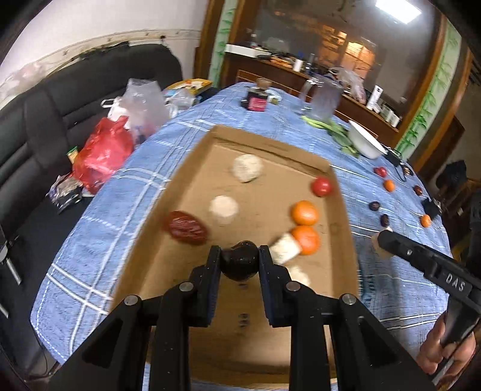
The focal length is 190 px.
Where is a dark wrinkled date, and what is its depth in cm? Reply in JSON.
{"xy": [182, 226], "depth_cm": 16.3}
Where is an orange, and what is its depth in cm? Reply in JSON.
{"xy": [306, 235], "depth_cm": 18.3}
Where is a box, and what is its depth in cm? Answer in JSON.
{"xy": [229, 352], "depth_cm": 11.8}
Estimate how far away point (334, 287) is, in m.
0.175
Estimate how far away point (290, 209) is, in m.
0.238
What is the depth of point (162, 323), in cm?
5.1
